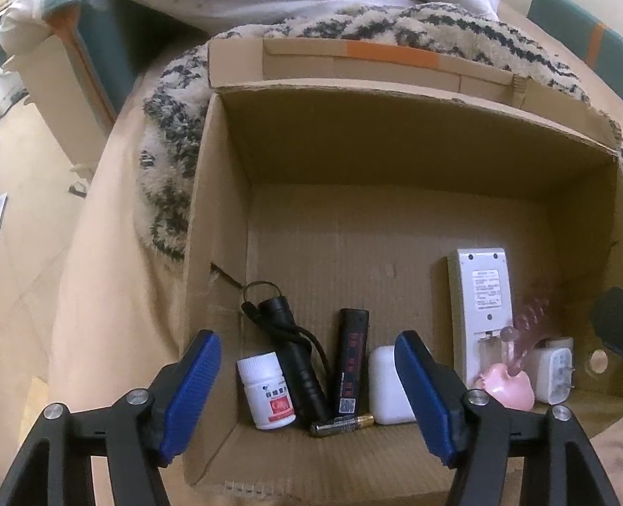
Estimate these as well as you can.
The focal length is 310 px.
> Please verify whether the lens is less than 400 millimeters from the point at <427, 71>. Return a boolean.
True
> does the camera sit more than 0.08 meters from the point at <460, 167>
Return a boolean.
True
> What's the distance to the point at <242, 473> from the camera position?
11.1 centimeters.
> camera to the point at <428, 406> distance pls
7.9 centimeters.
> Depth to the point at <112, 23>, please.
28.8 centimeters.
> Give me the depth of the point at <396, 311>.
21.3 centimeters.
